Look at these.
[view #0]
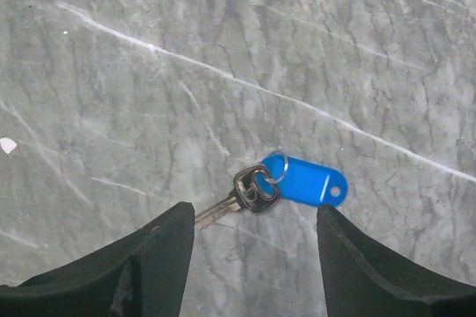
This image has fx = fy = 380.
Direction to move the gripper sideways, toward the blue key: right.
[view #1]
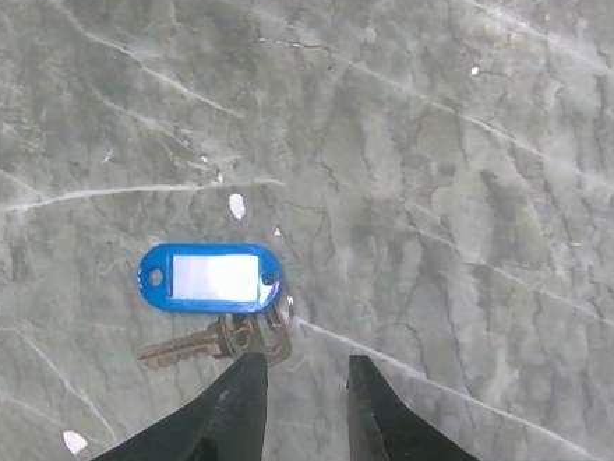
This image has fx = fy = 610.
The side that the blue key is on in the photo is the left.
